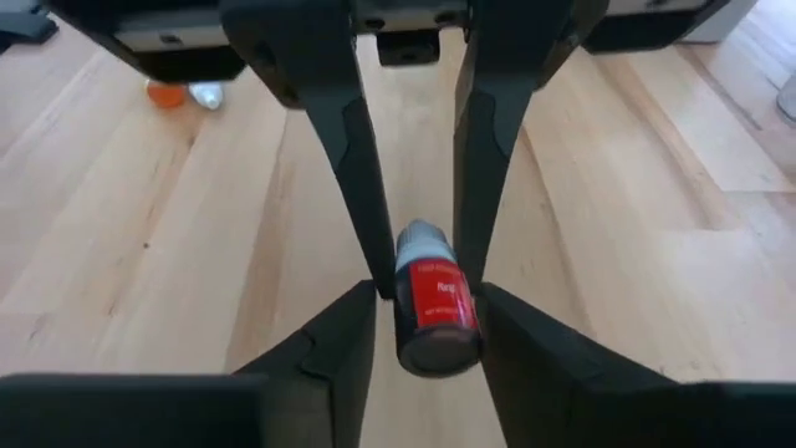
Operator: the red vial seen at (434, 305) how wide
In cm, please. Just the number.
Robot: 1.8
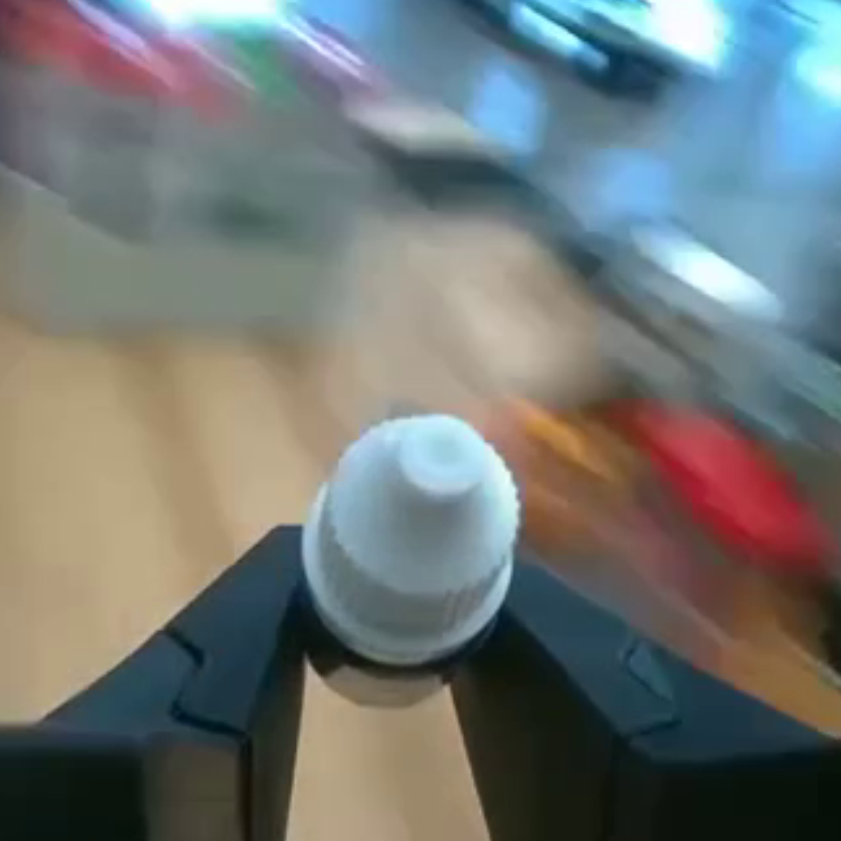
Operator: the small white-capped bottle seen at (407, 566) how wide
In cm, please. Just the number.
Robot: 2.1
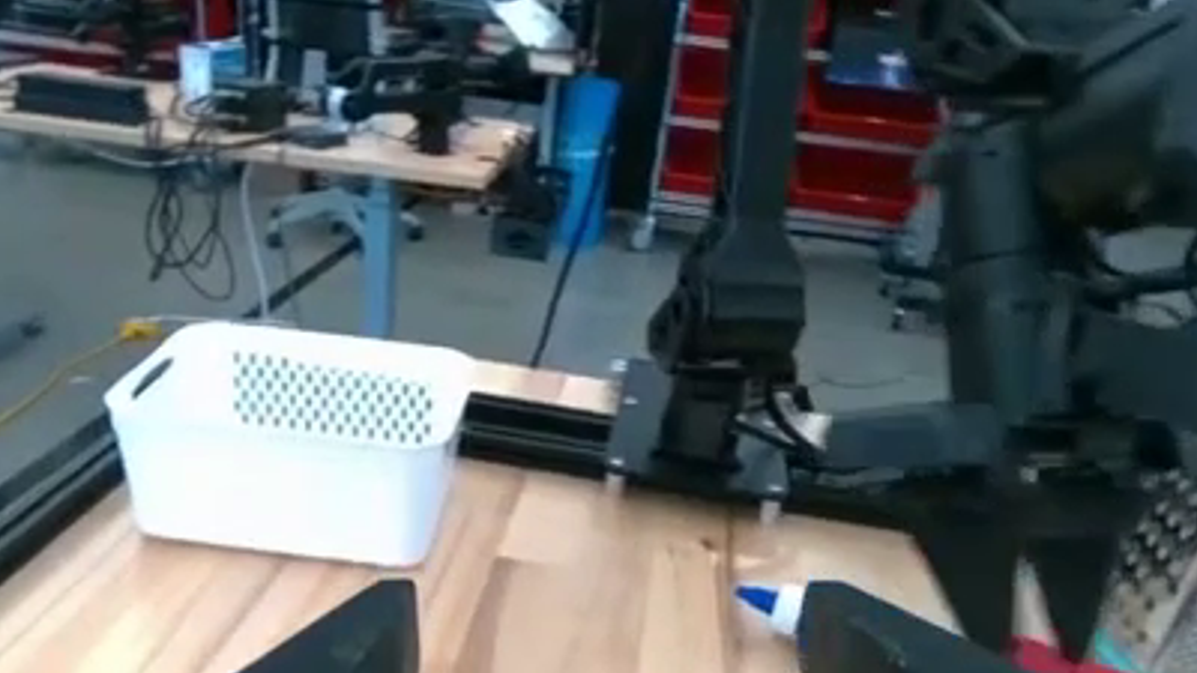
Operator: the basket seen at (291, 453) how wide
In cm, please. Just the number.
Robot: 18.7
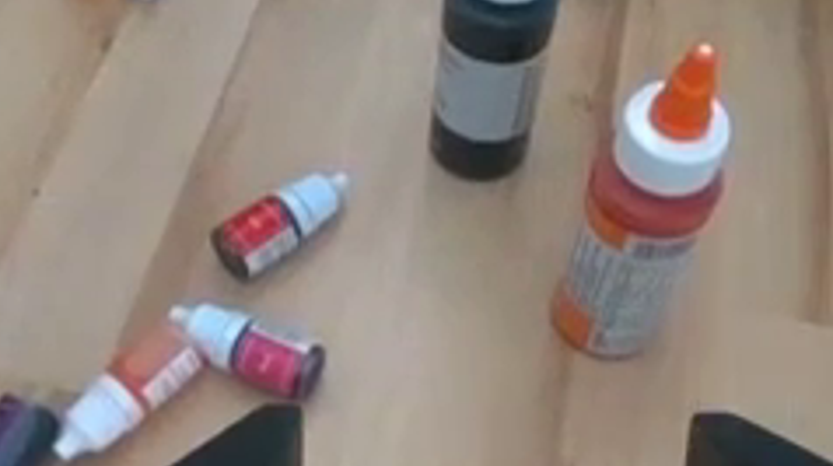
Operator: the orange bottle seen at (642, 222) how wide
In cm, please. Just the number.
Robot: 3.4
